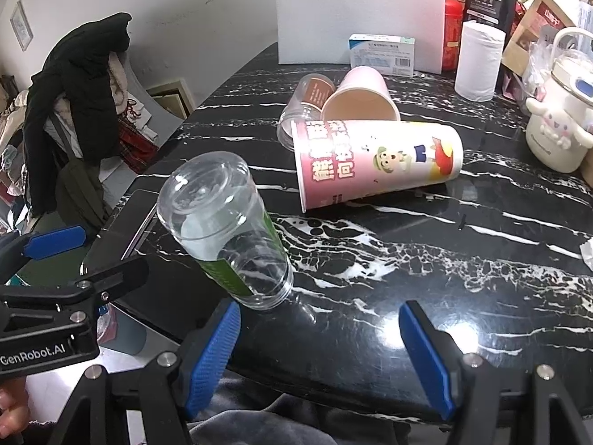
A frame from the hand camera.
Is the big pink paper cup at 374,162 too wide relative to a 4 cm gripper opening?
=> yes
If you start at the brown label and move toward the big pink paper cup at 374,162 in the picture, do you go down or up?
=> down
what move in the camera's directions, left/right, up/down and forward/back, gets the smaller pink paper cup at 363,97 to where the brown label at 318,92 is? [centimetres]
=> left by 4.8 cm, up by 3.5 cm, forward by 5.6 cm
